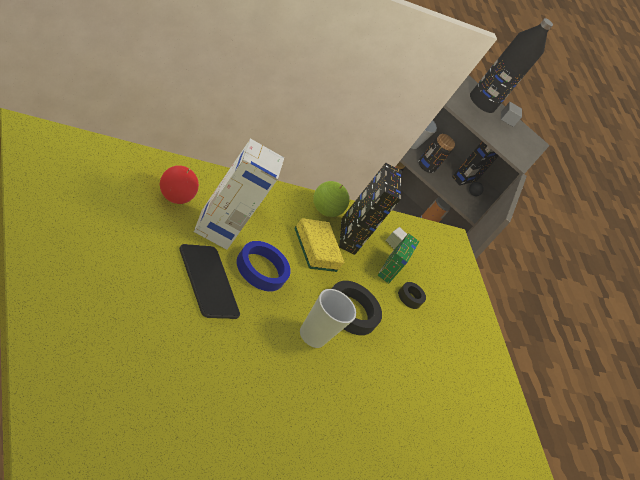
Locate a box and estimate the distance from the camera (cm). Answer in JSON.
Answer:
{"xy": [370, 208], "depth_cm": 234.0}

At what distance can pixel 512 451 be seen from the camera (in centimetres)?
227.7

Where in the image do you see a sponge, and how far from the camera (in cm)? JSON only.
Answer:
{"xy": [319, 245], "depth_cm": 233.3}

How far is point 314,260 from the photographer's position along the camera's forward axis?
2.31 metres

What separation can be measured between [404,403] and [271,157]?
511 mm

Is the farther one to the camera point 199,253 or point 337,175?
point 337,175

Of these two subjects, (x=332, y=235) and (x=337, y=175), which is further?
(x=337, y=175)

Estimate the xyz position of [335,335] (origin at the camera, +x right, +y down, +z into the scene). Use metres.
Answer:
(0.028, 0.172, 2.170)

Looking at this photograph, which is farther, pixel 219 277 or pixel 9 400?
pixel 219 277

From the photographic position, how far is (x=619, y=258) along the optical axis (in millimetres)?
4705

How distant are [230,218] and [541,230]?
2558 millimetres

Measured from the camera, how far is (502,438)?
2287 mm

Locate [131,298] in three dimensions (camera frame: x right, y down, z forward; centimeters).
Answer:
(-31.7, 9.8, 203.0)

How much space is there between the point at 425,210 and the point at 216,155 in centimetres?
109.0

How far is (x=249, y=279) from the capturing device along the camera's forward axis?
2.20 m

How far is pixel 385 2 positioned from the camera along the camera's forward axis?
261.1cm

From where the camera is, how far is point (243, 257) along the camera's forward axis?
2207mm

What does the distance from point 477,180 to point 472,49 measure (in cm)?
90.3

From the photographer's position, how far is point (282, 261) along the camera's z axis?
2257mm
